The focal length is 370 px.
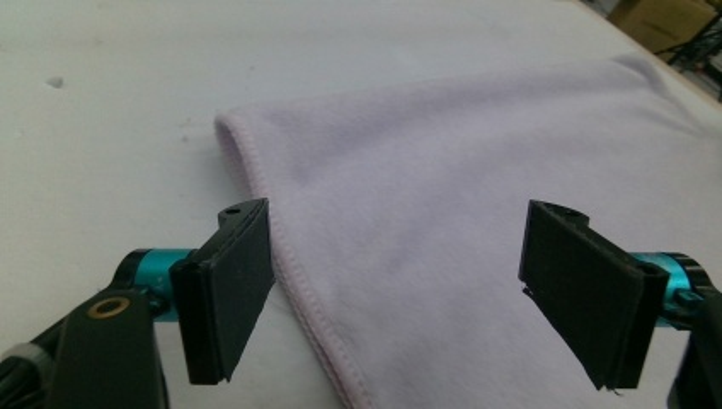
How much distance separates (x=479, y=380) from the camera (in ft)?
0.425

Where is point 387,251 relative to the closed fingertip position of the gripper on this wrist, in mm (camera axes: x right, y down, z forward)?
(1, 12, 38)

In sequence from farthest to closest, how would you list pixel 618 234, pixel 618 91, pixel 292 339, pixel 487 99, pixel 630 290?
pixel 618 91 > pixel 487 99 > pixel 618 234 > pixel 292 339 > pixel 630 290

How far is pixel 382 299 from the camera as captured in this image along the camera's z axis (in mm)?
138

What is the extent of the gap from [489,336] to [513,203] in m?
0.077

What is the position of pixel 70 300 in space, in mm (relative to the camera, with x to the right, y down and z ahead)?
(-86, 28, 108)

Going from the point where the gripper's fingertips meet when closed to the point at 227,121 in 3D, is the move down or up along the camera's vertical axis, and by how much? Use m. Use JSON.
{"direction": "up", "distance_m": 0.040}

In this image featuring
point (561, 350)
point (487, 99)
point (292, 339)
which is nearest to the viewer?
point (292, 339)

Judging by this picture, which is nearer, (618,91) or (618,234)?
(618,234)

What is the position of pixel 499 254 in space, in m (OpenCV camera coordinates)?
(0.063, 0.023, 0.168)

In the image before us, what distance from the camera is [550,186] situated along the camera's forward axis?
0.210 metres

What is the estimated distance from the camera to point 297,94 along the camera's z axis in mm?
194

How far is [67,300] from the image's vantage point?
108mm

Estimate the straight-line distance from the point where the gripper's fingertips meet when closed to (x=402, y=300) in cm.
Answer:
3.9

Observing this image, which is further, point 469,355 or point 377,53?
point 377,53

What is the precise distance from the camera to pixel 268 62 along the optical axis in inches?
8.02

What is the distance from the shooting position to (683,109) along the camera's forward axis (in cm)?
34.1

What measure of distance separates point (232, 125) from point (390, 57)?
0.458 feet

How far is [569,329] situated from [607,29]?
47.8cm

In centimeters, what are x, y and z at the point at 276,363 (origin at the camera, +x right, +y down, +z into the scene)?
(-2.6, 4.9, 11.4)

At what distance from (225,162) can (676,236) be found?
0.253m

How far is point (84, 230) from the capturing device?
0.121 m

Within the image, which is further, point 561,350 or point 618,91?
point 618,91

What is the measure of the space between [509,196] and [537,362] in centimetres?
8.4

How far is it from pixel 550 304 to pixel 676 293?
0.024 meters

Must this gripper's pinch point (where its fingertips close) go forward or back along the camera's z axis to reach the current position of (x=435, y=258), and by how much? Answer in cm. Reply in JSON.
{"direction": "forward", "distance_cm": 4.2}

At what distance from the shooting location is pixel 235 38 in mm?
209
